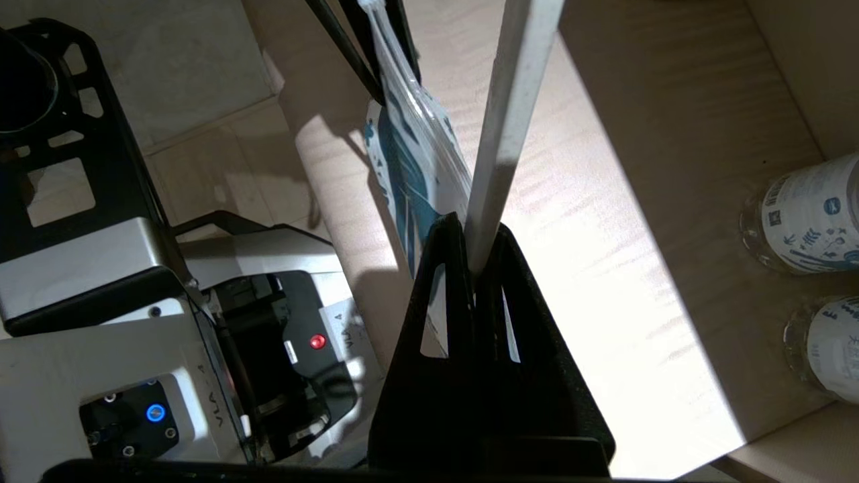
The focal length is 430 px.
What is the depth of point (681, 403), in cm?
27.9
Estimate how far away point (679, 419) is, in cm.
27.7
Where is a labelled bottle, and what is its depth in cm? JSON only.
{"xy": [797, 217], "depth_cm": 25.2}
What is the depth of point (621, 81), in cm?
31.3
